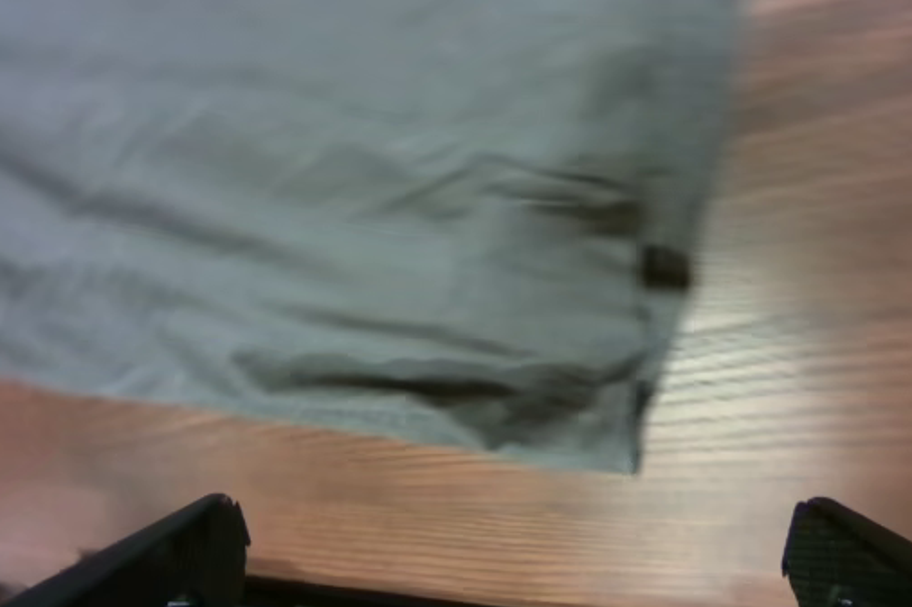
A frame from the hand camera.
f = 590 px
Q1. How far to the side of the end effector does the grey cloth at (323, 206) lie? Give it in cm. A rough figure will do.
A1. Left: 9 centimeters.

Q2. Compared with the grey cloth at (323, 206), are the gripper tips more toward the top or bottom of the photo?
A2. Bottom.

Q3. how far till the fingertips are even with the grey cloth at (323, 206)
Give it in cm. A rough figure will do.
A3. 20 centimeters.

